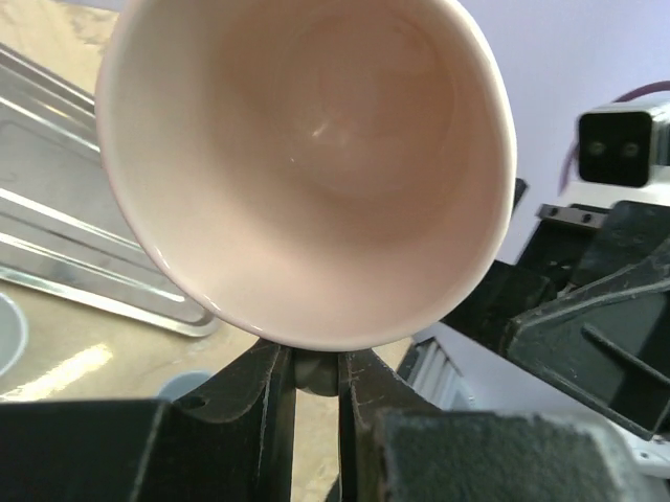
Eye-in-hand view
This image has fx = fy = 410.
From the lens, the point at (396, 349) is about 27.9 inches away.
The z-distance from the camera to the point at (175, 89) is 4.0 inches.
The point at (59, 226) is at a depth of 15.4 inches.
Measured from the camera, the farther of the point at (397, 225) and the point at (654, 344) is the point at (654, 344).
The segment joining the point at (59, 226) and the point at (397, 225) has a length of 15.2 inches.
